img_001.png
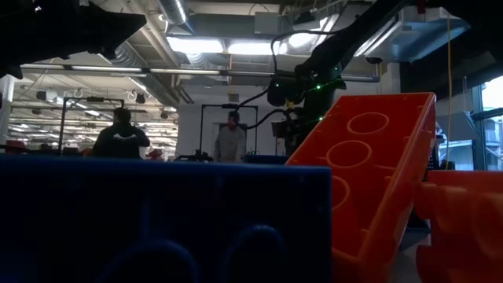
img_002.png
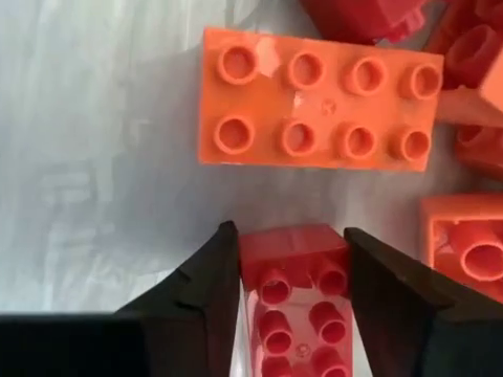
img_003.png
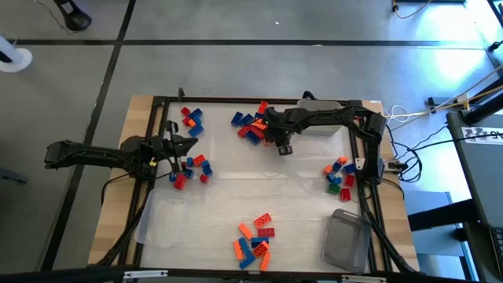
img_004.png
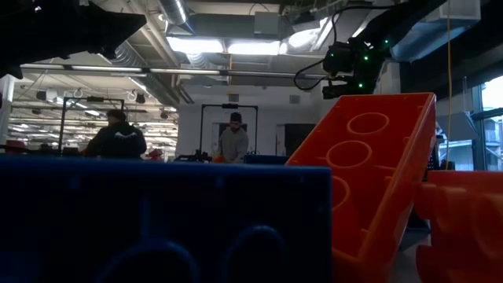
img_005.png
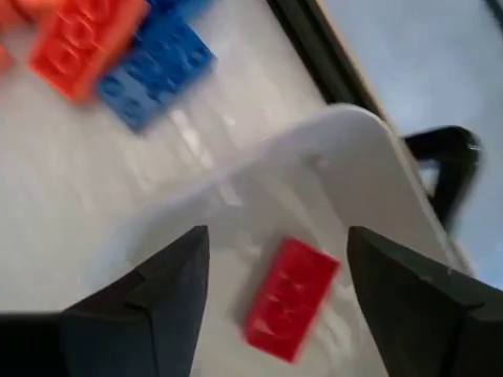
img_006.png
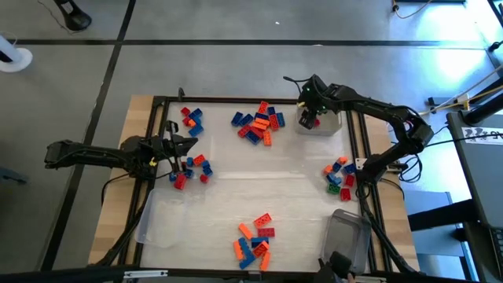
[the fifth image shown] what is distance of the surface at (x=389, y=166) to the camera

~159 mm.

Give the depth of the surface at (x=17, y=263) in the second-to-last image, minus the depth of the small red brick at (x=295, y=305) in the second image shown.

98 mm.

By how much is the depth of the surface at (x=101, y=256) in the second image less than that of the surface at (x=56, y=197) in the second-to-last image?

96 mm.

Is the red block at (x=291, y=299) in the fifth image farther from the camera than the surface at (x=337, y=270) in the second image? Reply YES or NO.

YES.

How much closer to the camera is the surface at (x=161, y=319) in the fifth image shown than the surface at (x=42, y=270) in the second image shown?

31 mm.

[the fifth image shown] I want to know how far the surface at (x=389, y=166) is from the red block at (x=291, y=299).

~96 mm.

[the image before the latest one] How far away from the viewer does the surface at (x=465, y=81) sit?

~1300 mm.

